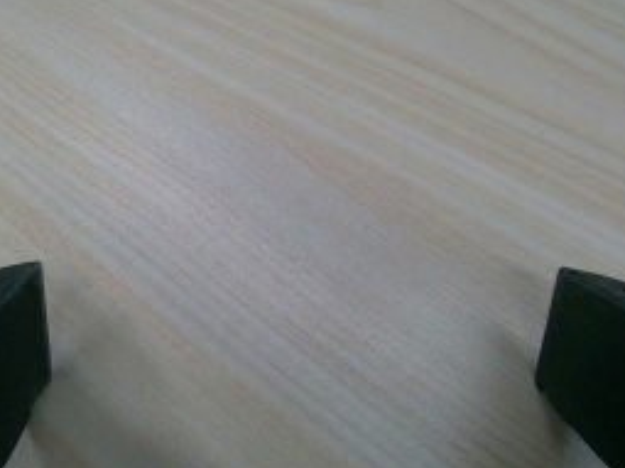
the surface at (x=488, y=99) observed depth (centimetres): 14
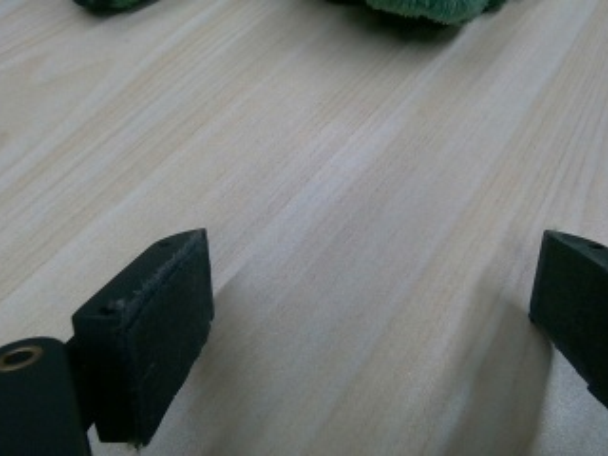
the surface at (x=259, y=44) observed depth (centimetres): 15
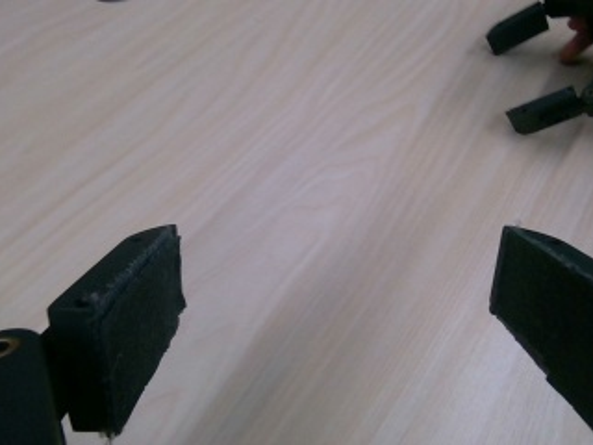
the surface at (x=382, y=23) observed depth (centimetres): 34
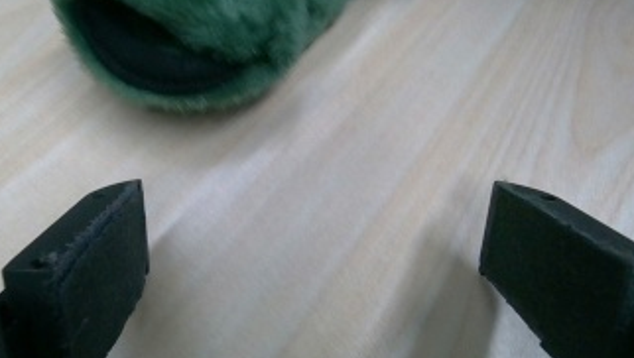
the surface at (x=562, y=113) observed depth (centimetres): 13
